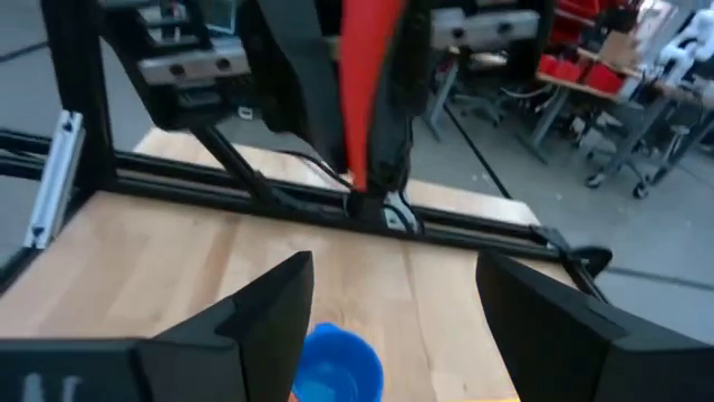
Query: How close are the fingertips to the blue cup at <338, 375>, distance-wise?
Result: It's 27.1 centimetres.
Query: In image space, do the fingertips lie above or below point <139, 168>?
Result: The fingertips appear below point <139, 168> in the photo.
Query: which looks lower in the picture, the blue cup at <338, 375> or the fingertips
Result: In the picture, the blue cup at <338, 375> appears lower than the fingertips.
